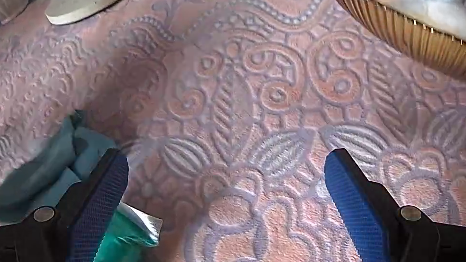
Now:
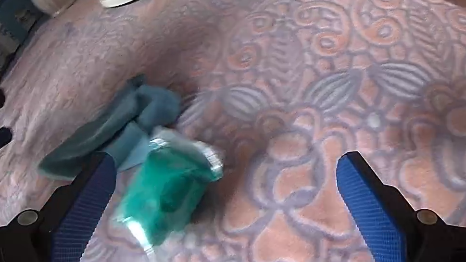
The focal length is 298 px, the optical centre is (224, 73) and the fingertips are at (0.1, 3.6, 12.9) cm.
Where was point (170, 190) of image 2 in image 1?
[106, 256]
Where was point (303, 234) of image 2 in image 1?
out of view
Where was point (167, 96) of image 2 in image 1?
[103, 142]
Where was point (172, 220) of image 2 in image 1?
out of view
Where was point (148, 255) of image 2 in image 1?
out of view
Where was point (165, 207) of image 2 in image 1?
out of view
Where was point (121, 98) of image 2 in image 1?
[59, 137]
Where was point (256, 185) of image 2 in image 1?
[196, 250]
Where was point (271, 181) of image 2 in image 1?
[211, 247]
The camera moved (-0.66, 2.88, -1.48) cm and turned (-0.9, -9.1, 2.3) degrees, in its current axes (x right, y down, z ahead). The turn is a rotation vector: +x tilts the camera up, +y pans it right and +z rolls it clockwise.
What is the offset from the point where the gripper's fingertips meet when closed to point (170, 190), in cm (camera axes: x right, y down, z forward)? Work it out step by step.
Match in image 1: (106, 256)
Lens distortion: too large to triangulate
Estimated depth: about 13.3 cm
Right of the camera: about -2.6 cm
Down from the camera: about 5.6 cm
Offset = (right, down, depth) - fingertips = (-2.6, 5.6, 13.3) - (0.1, 3.6, 12.9) = (-2.7, 2.0, 0.4) cm
Between the fingers? no
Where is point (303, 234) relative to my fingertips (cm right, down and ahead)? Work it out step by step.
Match in image 1: out of view, so can't triangulate
Estimated depth: about 12.1 cm
Right of the camera: about 3.7 cm
Down from the camera: about 7.5 cm
Offset = (right, down, depth) - fingertips = (3.7, 7.5, 12.1) - (0.1, 3.6, 12.9) = (3.6, 3.9, -0.8) cm
Between the fingers? no
